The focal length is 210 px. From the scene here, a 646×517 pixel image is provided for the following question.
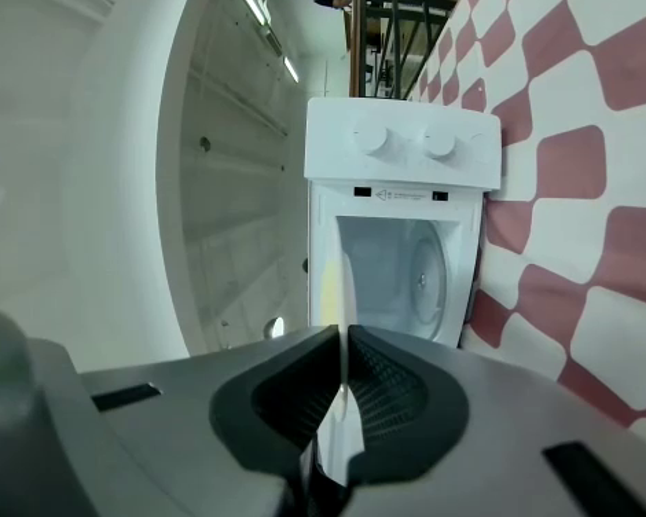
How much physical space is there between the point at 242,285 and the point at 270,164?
9.961 feet

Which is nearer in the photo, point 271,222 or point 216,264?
point 216,264

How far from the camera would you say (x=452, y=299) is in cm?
27.5

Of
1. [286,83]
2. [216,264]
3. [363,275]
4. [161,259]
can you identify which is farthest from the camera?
[286,83]

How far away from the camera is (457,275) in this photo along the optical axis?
264 millimetres

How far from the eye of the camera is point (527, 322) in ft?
0.540

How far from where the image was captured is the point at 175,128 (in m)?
1.066

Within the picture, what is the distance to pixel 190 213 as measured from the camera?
2.940 meters

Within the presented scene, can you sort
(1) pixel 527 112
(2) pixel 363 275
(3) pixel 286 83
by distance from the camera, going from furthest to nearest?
(3) pixel 286 83
(2) pixel 363 275
(1) pixel 527 112

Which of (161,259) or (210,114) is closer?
(161,259)

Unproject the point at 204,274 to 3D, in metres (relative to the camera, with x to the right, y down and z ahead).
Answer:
(-2.043, 0.310, 3.413)

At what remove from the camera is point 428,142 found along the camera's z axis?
178 mm

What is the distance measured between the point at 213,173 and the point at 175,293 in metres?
2.694

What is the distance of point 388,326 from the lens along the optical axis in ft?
1.688

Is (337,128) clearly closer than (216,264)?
Yes

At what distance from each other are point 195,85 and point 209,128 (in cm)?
71.9

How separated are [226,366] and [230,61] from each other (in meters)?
4.620

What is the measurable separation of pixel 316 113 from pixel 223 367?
24.2 cm

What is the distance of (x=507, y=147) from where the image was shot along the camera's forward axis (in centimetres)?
17.8

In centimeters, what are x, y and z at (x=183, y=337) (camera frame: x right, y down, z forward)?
(-103.8, 60.7, 140.9)

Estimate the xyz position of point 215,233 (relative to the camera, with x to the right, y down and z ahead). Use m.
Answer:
(-1.960, -0.416, 3.583)

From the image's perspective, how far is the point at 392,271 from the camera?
1.763 feet

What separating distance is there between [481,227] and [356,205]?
7.74 inches
